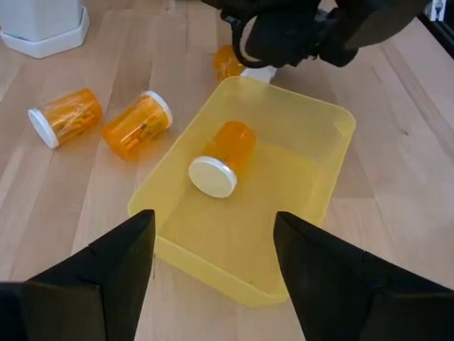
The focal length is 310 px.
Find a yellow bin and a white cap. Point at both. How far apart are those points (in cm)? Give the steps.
Yellow bin: at (214, 231), depth ≈ 27.7 cm
White cap: at (214, 178), depth ≈ 27.9 cm
Difference in the image plane ≈ 4.8 cm
Depth difference = 27.9 − 27.7 = 0.2 cm
Distance = √(difference in the image plane² + depth difference²) = √(4.8² + 0.2²) = 4.8 cm
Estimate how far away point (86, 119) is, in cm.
33.9
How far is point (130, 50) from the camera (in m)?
0.46
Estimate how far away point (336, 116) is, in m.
0.28
